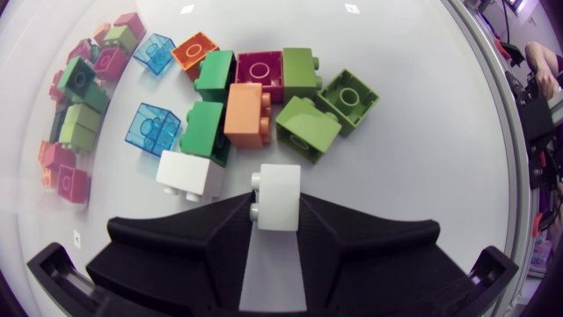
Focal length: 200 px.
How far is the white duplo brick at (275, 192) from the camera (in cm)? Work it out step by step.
Physical size ~ 3.1 cm
Edge pixels: (274, 230), (276, 164)
Apparent size = sqrt((276 - 274)**2 + (230 - 164)**2) = 66 px
Distance from the camera = focal length * physical size / apparent size = 200 * 3.1 / 66 = 9.4 cm
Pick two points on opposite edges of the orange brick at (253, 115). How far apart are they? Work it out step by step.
Physical size ~ 2.7 cm
Edge pixels: (225, 114), (270, 117)
Apparent size = sqrt((270 - 225)**2 + (117 - 114)**2) = 45 px
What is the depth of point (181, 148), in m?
0.103
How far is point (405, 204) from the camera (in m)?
0.116
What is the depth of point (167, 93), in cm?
15.1
